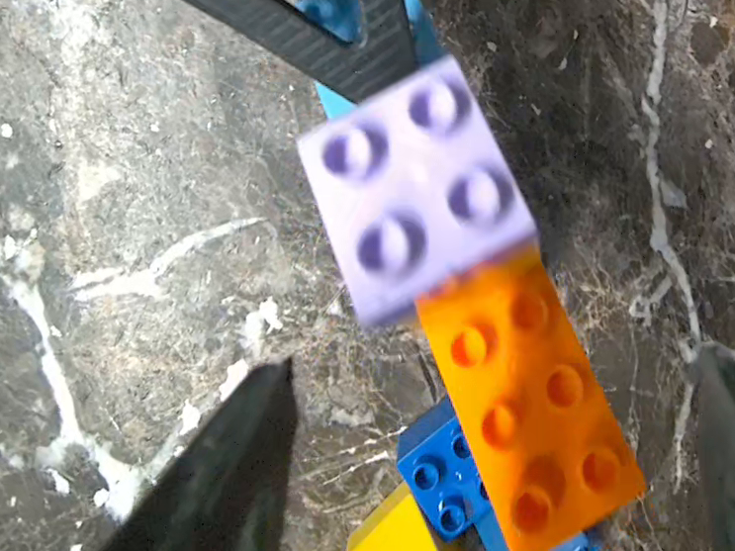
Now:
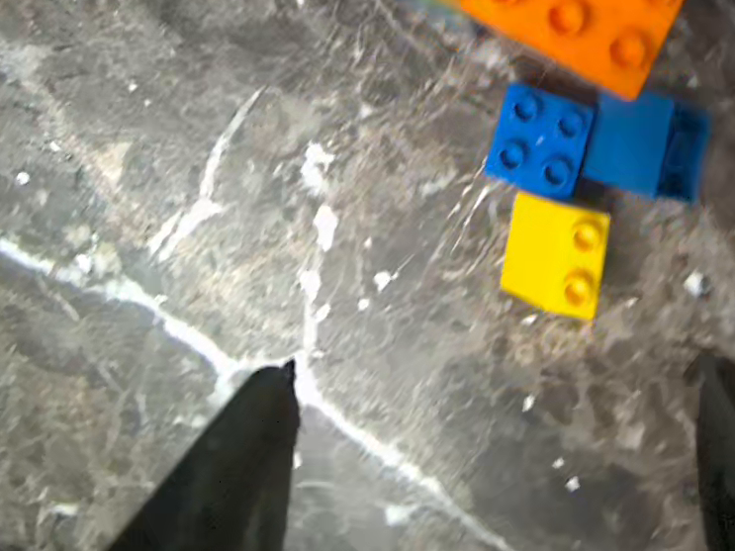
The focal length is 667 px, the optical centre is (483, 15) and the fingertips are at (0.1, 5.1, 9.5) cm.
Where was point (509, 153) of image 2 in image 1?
[424, 470]
